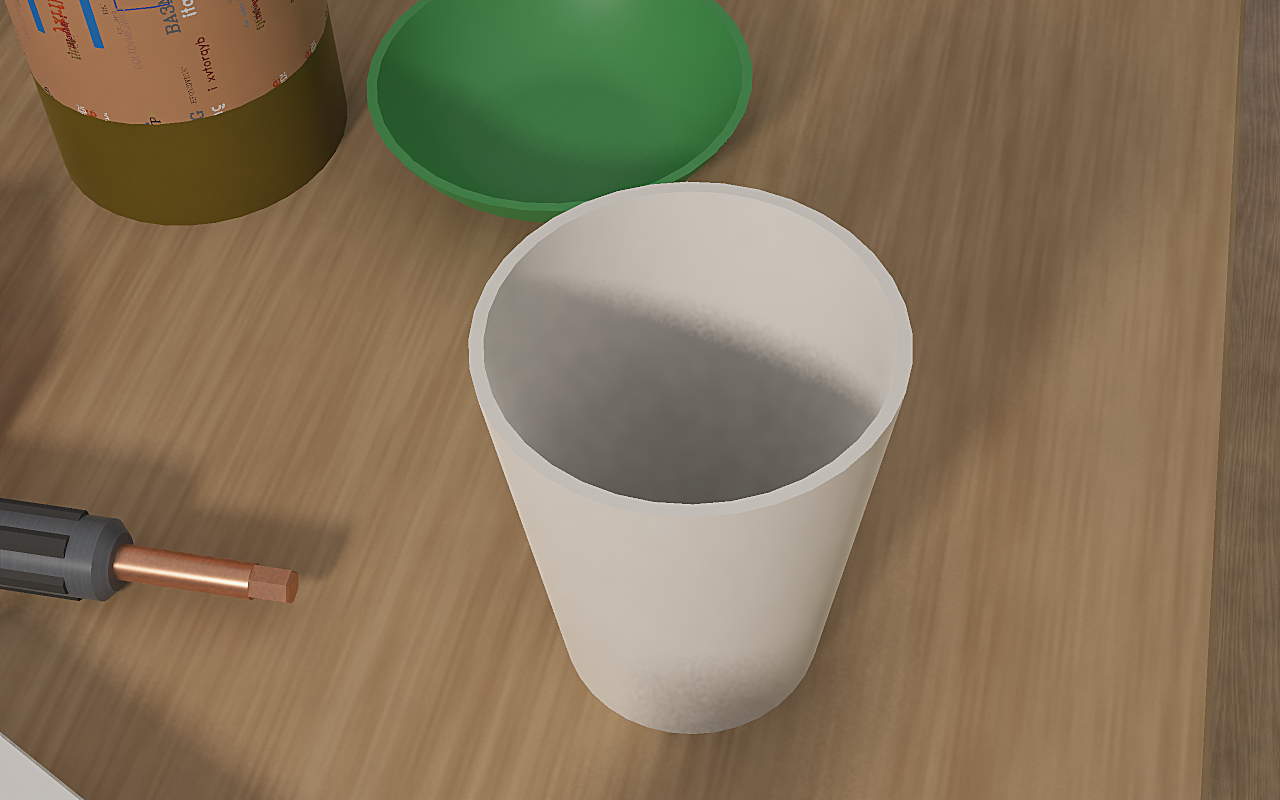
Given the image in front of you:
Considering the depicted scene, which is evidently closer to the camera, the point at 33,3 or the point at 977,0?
the point at 33,3

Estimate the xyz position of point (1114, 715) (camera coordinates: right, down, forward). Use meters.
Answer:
(0.112, 0.074, 0.430)

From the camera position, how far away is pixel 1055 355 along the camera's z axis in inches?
19.72

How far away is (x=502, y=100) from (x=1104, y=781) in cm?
27.6

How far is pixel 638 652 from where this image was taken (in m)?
0.40

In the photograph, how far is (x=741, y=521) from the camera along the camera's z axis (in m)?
0.34

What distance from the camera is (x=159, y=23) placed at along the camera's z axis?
484 mm

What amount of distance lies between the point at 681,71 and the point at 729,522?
25.2 centimetres

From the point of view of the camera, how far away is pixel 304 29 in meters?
0.52

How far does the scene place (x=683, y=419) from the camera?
0.44 m

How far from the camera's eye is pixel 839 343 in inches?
15.71

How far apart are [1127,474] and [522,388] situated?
17.2 cm

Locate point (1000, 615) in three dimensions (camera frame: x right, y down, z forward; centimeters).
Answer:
(8.8, 5.3, 44.8)

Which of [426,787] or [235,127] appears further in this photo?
[235,127]

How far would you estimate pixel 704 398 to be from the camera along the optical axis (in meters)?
0.43

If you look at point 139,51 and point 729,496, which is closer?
point 729,496

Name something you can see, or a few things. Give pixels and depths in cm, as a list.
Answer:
- bowl (557, 97): 56.7 cm

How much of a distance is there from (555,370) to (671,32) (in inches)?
7.54
